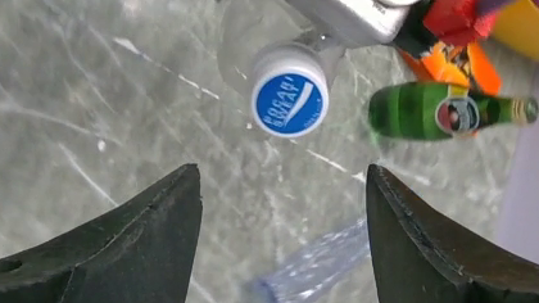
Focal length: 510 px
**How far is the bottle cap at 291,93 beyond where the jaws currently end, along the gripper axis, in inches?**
1.8 inches.

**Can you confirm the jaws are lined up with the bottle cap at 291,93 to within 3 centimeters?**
Yep.

